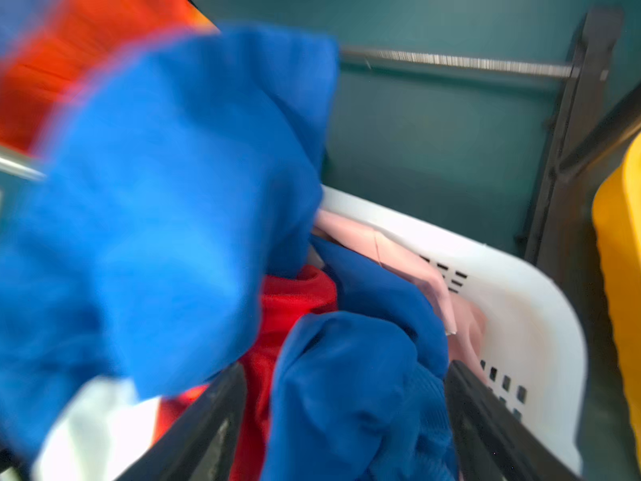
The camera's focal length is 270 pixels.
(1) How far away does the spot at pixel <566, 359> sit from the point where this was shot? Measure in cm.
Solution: Approximately 11.3 centimetres
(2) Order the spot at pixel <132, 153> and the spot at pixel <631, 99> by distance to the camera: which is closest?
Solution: The spot at pixel <132, 153>
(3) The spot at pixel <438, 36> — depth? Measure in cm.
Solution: Approximately 28.7 centimetres
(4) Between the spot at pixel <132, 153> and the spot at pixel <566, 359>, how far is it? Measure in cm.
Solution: Approximately 19.4 centimetres
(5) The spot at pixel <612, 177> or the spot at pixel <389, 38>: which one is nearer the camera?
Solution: The spot at pixel <612, 177>
